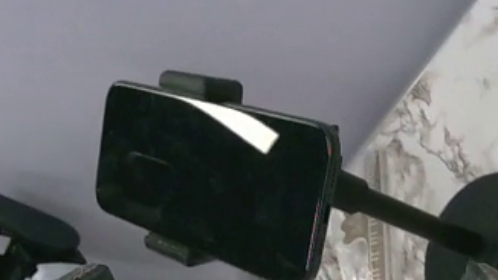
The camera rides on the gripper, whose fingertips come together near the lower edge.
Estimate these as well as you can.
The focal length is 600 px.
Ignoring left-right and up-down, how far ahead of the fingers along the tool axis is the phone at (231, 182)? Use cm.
9.4 cm
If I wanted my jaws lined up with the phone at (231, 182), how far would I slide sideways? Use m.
0.028 m to the left
